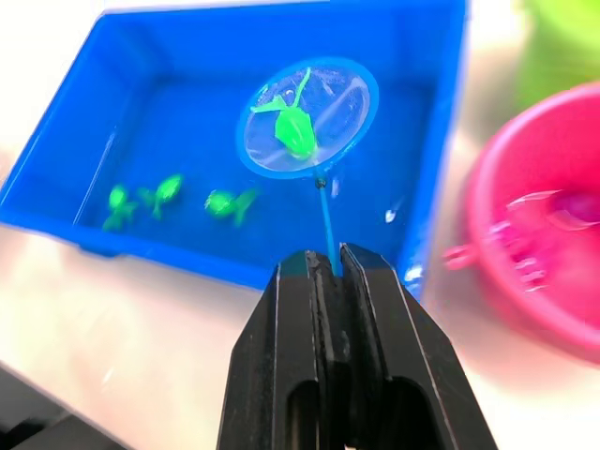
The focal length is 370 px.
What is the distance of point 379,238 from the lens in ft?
0.752

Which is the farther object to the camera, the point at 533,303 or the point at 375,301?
the point at 533,303

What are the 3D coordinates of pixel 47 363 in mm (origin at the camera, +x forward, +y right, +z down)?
(293, -205, 114)

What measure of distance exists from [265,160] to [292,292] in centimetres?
13.4

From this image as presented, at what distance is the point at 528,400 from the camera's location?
190 millimetres

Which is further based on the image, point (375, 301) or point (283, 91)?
point (283, 91)

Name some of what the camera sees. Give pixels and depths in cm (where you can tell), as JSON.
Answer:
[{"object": "green fish", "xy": [293, 130], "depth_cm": 18.4}, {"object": "net", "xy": [307, 118]}]

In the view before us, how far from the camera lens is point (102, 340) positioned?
0.283 meters

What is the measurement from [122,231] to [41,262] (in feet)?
0.315

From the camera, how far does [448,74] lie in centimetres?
19.7

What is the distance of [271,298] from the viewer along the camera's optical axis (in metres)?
0.069

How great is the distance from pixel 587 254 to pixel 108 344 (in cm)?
32.8

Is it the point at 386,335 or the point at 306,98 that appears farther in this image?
the point at 306,98

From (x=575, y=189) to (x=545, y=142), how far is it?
49mm

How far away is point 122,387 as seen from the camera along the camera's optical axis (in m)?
0.267

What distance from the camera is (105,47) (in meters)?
0.317

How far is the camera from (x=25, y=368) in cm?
30.0

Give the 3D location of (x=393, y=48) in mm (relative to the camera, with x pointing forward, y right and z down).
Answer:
(245, 63, -117)
